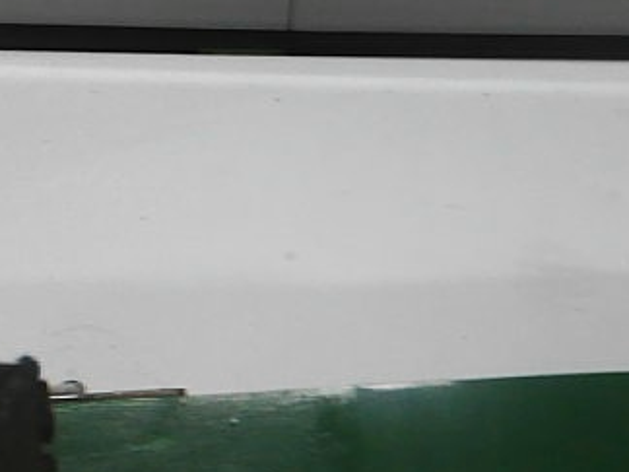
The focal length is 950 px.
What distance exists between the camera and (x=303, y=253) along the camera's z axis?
0.43 metres

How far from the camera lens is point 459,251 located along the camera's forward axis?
0.44m

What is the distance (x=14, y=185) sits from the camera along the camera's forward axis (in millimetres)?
443

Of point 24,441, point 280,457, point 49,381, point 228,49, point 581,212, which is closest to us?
point 24,441

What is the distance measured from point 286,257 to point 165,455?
0.13 meters

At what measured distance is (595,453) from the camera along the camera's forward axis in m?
0.33

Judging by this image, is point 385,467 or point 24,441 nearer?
point 24,441

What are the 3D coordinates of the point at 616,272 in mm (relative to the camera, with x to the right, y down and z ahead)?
(141, 17, 438)

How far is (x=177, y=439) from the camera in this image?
0.32m

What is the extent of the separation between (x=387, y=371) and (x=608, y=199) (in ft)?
0.48

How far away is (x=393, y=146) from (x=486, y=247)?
2.75 inches

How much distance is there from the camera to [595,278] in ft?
1.43

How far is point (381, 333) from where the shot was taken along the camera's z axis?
1.365 feet

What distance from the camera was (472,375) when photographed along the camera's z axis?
1.341ft

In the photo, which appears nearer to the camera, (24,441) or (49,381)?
(24,441)

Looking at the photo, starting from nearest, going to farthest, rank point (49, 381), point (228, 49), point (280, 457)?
point (280, 457) → point (49, 381) → point (228, 49)

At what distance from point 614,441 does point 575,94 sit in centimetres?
21.9

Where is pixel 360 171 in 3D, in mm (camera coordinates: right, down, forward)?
(22, -31, 459)

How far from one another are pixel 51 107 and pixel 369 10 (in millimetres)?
162

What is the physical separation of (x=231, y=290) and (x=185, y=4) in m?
0.14

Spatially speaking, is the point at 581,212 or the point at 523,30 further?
the point at 523,30

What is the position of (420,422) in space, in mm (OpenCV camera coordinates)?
(37, 65, 331)

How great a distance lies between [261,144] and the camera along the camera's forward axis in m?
0.46
